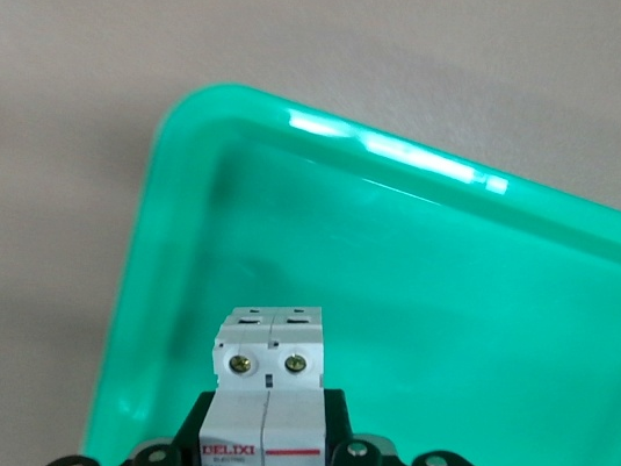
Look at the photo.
Prompt: How far back from the circuit breaker near column 269, row 411 is point column 470, row 386 along the optical axis?
Response: 4.9 inches

Prompt: Find the real distance, not the image one, between the tray floor near column 448, row 318 and the circuit breaker near column 269, row 411.
Response: 5.8 inches

Prompt: How far is point column 346, row 445 from where the picture was taken?
Response: 4.5 inches

Prompt: Between point column 470, row 386 and point column 190, row 203, what's the distance?
Response: 7.4 inches

Prompt: depth from camera for the tray floor near column 448, row 318
Response: 9.9 inches

Prompt: I want to know how far point column 173, row 206 is from the camera.
Response: 8.8 inches

Prompt: What's the 3D distance point column 492, row 179 to point column 346, row 445?
Response: 5.8 inches

Prompt: Determine the distance from point column 327, row 26 to point column 558, row 248.
Response: 6.6 inches

